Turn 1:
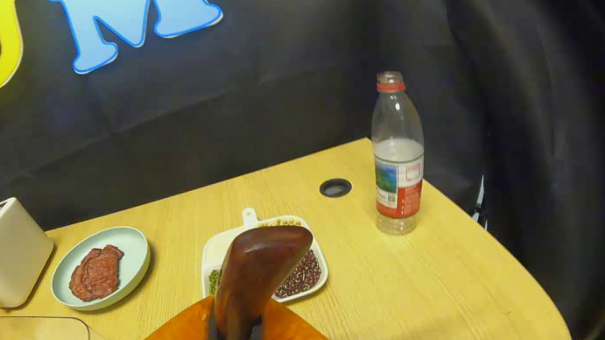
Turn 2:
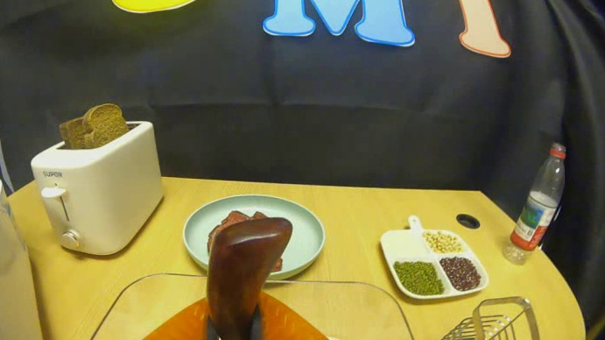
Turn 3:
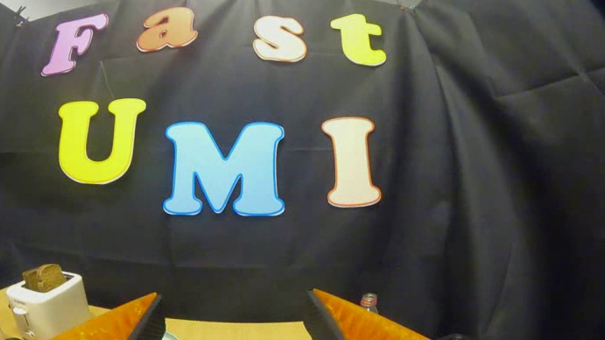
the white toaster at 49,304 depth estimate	341 mm
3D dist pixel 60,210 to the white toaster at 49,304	396 mm
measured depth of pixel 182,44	805 mm
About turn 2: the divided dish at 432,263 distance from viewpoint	368 mm
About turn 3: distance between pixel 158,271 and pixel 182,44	835 mm
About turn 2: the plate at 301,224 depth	439 mm
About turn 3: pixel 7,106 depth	573 mm
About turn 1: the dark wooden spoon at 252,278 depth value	85 mm
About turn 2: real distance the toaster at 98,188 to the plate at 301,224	303 mm
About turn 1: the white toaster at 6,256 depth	263 mm
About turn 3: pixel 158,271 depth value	680 mm
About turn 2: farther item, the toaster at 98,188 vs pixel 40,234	pixel 40,234
